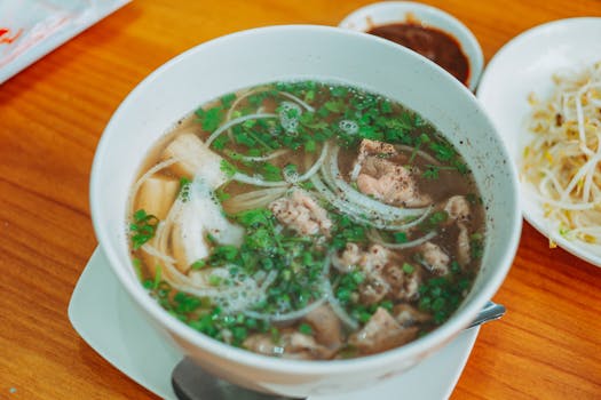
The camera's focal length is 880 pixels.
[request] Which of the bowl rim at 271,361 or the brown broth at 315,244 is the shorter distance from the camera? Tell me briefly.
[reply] The bowl rim, by the look of it.
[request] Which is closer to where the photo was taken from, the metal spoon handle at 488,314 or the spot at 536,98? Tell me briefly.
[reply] The closer one is the metal spoon handle at 488,314.
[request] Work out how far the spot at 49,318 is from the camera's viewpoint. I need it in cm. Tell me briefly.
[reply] I'd estimate 42.7 centimetres.
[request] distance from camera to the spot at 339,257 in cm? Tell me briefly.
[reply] Estimated at 39.4 centimetres.
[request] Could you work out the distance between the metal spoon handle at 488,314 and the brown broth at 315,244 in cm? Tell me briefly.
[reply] Around 8.4 centimetres, point to point.
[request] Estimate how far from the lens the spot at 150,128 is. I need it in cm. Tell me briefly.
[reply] About 42.1 centimetres from the camera.
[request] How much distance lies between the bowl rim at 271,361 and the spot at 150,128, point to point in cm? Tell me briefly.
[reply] Looks like 15.1 centimetres.
